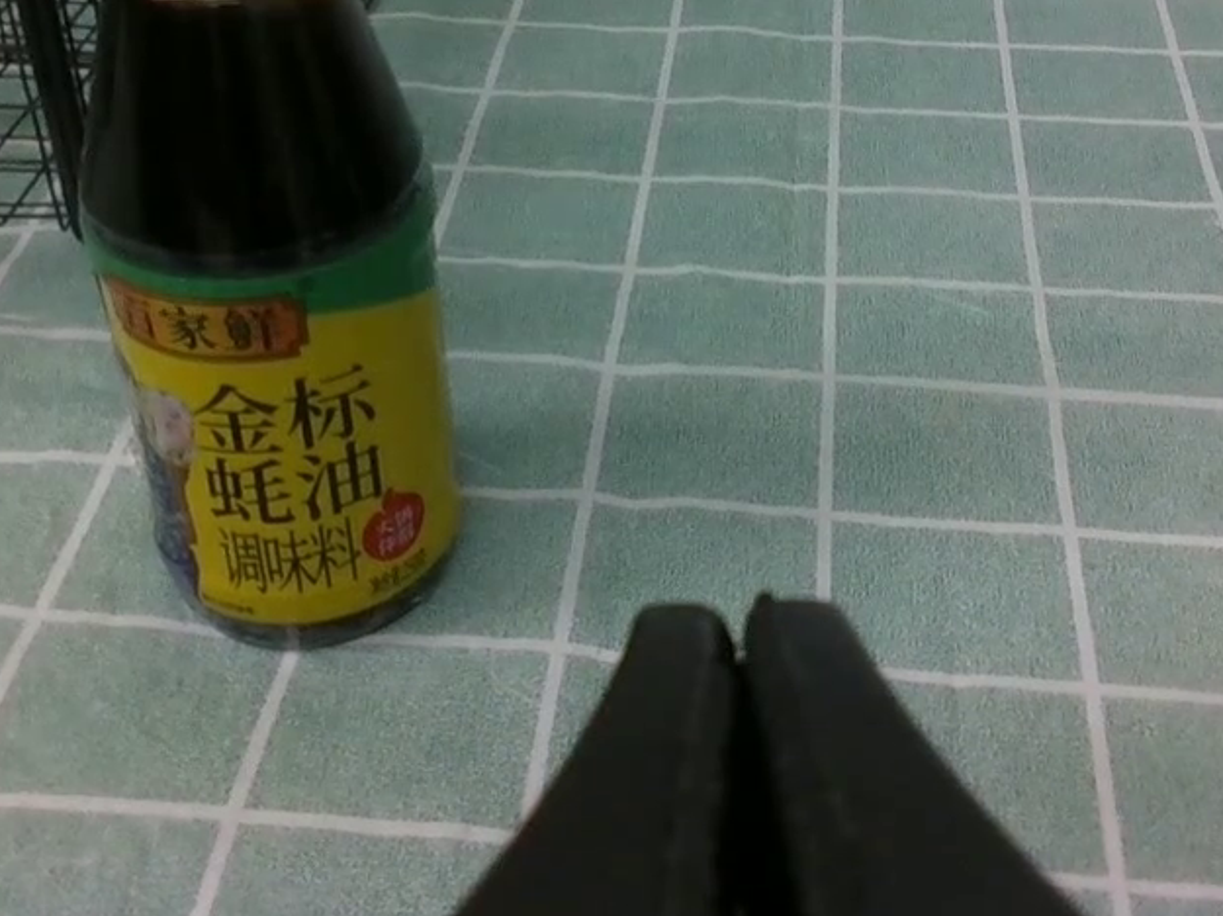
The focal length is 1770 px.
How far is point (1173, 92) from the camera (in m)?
0.491
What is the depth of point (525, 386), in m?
0.387
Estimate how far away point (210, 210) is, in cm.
27.0
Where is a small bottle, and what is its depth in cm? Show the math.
Position in the image: (257, 196)
Edge pixels: (87, 132), (386, 61)
Span in pixels = sqrt((386 - 87)^2 + (132 - 61)^2) = 307 px
Real span: about 4.7 cm
Distance = focal length * real span / span in pixels = 1770 * 4.7 / 307 = 27.1 cm
